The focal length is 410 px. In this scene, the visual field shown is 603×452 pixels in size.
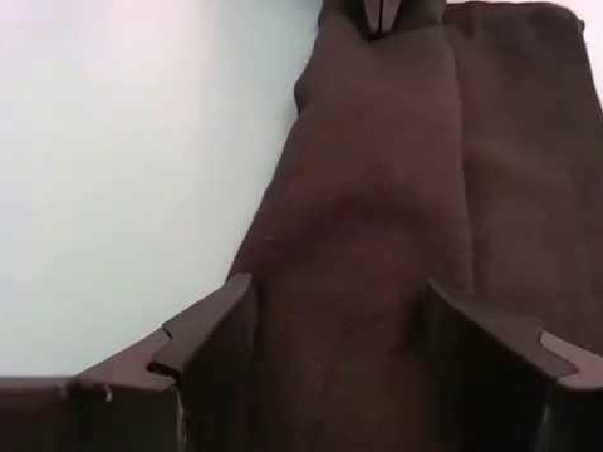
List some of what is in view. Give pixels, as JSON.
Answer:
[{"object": "raised band", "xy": [371, 226]}]

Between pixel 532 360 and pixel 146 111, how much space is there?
0.131 meters

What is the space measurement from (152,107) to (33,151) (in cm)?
3.9

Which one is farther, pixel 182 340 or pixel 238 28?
pixel 238 28

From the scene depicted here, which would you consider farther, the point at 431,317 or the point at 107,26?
the point at 107,26

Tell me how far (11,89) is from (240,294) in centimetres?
10.9

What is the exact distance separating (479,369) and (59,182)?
124mm

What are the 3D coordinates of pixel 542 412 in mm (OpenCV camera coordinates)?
(37, 29, 62)

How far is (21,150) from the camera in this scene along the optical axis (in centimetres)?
12.5

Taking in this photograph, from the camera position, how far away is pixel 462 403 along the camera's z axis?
86 millimetres

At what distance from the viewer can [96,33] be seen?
0.150m

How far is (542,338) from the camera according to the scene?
72 millimetres

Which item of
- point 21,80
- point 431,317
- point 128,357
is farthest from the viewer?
point 21,80

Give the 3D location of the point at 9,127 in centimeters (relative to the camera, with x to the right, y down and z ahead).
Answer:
(-9.3, -3.1, 12.8)

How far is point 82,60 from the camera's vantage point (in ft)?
0.471

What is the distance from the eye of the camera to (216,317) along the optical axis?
0.081m

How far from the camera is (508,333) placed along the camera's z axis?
0.074 metres

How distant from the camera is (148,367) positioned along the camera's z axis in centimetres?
6.1
